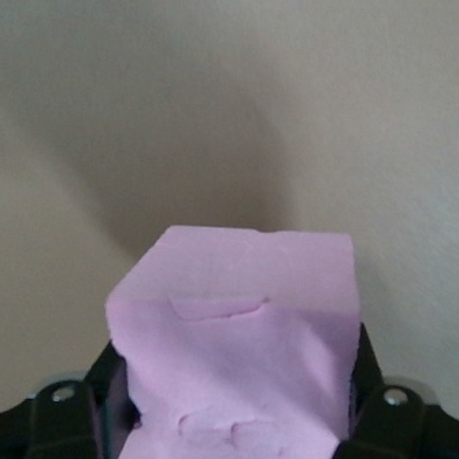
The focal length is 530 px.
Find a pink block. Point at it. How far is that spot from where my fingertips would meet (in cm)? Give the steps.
Where the fingertips would meet: at (243, 364), depth ≈ 16.4 cm
Pink block: at (234, 322), depth ≈ 12.6 cm
Forward = object depth - fingertip depth = 12.6 - 16.4 = -3.8 cm
Right of the fingertips ≈ 0.0 cm
Down from the fingertips ≈ -2.5 cm
Distance = √(forward² + right² + down²) = √((-3.8)² + 0.0² + (-2.5)²) = 4.5 cm
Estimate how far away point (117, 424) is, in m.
0.13
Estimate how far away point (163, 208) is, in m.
0.23
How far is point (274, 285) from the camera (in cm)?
13.5
